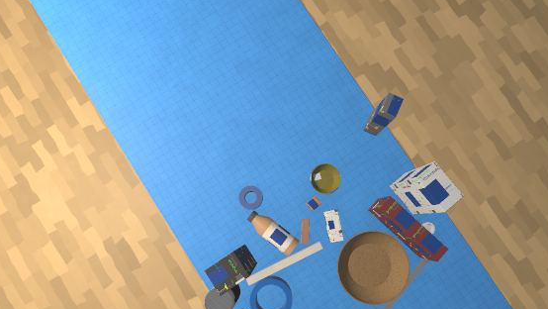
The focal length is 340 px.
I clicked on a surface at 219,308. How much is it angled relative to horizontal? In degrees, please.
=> 0°
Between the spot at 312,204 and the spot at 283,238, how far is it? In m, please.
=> 0.110 meters
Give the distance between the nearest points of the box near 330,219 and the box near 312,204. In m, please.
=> 0.023 meters
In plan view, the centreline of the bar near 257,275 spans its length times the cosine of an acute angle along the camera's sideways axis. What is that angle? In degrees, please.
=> 26°
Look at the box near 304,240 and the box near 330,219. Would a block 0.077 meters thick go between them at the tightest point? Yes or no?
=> No
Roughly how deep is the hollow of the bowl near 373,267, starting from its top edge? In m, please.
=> 0.037 meters
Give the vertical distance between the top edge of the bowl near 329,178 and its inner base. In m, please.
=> 0.024 meters
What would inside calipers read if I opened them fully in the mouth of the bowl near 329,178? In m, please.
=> 0.077 meters
